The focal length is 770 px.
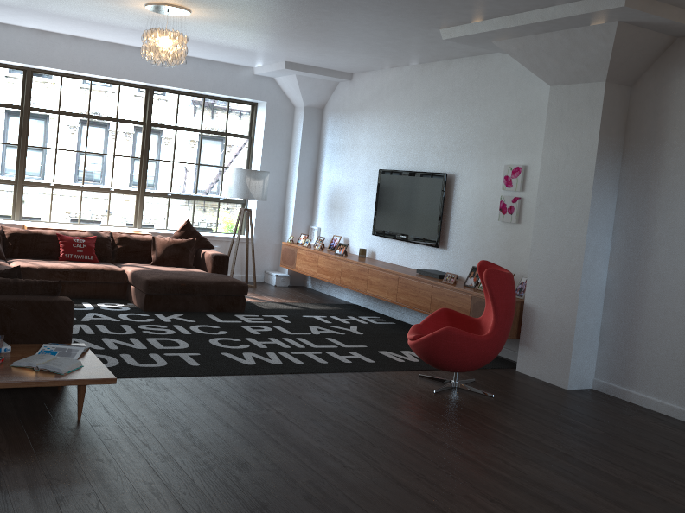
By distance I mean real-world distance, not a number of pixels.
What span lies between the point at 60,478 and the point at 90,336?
2993mm

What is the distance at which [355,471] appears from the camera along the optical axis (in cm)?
407

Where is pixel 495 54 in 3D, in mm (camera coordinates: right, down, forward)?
(1552, -2056, 7805)

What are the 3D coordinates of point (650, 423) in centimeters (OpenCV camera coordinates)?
(223, 121, 571)

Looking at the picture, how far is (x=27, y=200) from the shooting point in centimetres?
958

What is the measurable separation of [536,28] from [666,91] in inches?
44.3

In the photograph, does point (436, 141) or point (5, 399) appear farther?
point (436, 141)

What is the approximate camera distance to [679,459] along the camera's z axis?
4.95 metres

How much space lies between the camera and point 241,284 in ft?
27.1

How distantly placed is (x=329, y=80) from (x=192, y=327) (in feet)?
15.0

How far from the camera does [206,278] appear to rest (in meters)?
8.17

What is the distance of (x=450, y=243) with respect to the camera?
8.30 metres

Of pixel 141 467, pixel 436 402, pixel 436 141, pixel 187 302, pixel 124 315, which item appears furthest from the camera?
pixel 436 141

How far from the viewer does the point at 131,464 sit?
3.82m

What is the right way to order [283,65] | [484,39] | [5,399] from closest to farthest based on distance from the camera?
[5,399]
[484,39]
[283,65]

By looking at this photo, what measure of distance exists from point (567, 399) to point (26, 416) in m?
4.01

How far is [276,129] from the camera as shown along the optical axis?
10811 mm

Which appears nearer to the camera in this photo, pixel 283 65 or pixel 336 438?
pixel 336 438

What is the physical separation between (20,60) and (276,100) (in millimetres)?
3432

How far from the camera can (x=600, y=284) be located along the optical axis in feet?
21.4

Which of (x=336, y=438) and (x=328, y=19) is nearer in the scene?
(x=336, y=438)

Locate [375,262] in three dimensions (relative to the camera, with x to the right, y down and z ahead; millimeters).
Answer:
(389, 74, 9046)

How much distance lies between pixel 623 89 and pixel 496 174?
1660 millimetres
